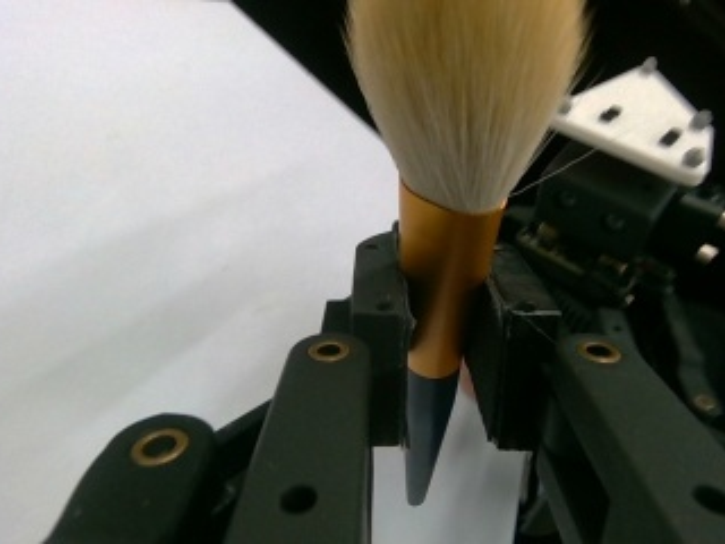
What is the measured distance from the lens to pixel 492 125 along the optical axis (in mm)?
72

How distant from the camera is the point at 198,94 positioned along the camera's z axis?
0.398 metres

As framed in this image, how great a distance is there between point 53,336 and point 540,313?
21.3 cm

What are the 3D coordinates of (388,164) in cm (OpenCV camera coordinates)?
(2.7, -11.1, 50.8)

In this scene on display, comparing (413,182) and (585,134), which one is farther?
(585,134)

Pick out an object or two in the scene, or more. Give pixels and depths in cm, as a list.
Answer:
- makeup brush (447, 243): 8.7 cm

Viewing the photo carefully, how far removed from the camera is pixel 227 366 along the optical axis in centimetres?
25.5

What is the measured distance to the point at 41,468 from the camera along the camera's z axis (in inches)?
7.24

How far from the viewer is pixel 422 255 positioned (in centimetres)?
9.2

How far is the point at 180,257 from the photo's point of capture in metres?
0.283

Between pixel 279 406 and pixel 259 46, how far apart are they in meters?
0.526

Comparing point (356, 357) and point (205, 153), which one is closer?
point (356, 357)

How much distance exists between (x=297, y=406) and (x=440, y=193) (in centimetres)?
4.1

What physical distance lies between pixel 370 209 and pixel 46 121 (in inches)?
9.42

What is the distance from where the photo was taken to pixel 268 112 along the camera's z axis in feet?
1.451

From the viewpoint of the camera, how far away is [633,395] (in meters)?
0.062

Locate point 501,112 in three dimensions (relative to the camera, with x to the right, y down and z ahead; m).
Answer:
(0.020, -0.023, 0.070)

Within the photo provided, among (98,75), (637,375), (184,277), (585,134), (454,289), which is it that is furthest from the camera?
(98,75)
